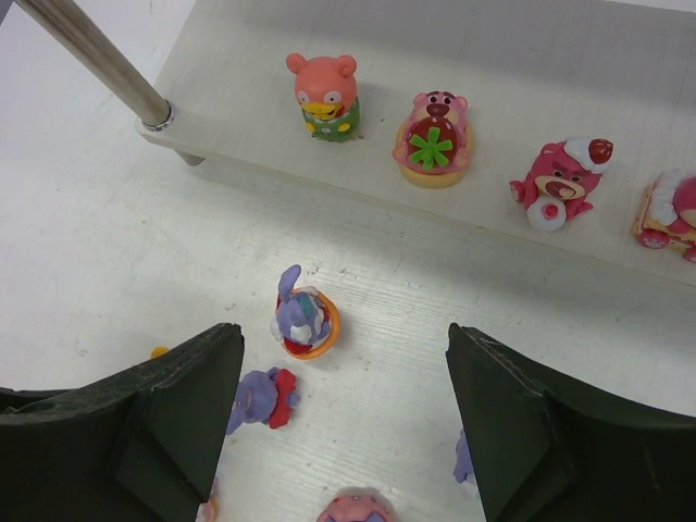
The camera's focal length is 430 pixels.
Reading the scene right to left like a line of text, which comes first, the salmon toy at [324, 81] or the pink bear toy at [569, 168]?
Answer:
The pink bear toy.
A bar sliding in from the left side of the image would reach which one last, the green flower at [429, 154] or the pink bear toy at [569, 168]?
Answer:
The pink bear toy.
